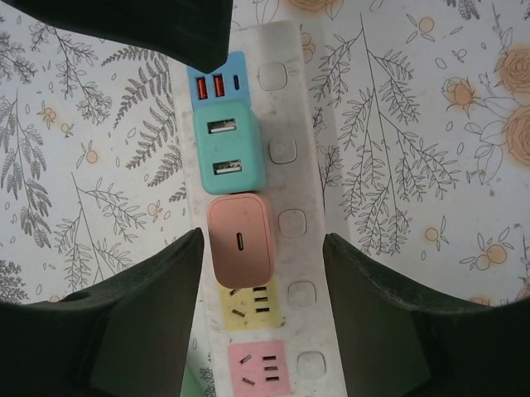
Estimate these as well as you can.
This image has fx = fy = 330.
Which is safer from a crop that removes the top part of the photo, the teal plug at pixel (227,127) or the long white plastic power strip?
The teal plug
Viewing this photo on a small screen that starts at the top and scrolls down, which of the long white plastic power strip or the teal plug comes into view last?
The teal plug
